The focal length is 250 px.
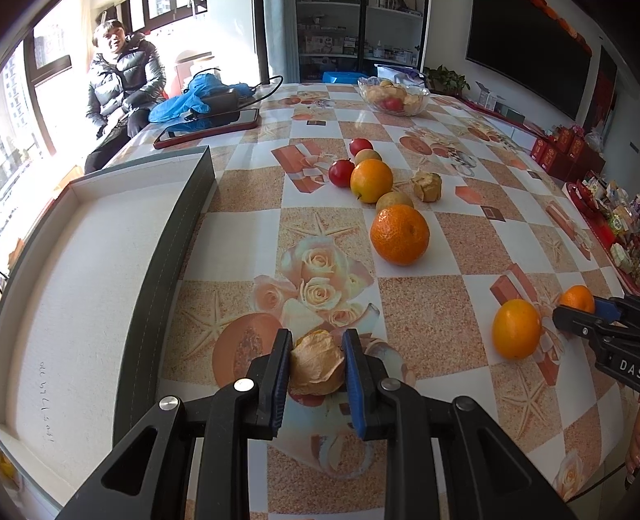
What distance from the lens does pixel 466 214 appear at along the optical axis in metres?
0.198

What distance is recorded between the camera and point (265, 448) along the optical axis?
0.090 m

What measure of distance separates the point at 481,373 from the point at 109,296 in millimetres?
251

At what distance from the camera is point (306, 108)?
353 millimetres

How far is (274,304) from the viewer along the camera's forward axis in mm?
140

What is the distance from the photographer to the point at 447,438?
5.7 cm

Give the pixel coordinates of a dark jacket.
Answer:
(122,81)

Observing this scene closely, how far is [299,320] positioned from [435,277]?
93mm

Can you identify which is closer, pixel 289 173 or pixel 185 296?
pixel 185 296

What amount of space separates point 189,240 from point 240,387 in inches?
5.12

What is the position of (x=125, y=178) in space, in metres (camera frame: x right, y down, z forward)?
(-0.218, -0.096, 0.211)

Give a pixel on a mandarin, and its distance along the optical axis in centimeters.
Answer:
(400, 235), 14.0 centimeters

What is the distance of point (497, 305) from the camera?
14.1 centimetres

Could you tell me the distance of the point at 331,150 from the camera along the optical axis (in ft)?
0.837

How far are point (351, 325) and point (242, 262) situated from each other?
0.262 ft

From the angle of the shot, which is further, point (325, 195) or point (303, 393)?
point (325, 195)

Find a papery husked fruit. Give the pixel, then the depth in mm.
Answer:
(316, 366), 99 mm

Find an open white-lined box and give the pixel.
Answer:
(77, 257)

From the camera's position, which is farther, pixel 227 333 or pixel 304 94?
pixel 304 94

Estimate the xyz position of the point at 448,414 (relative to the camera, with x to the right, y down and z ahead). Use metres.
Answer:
(0.042, 0.049, 0.063)

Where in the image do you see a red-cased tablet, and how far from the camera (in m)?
[208, 128], 0.298 m

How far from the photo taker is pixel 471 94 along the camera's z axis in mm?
1592
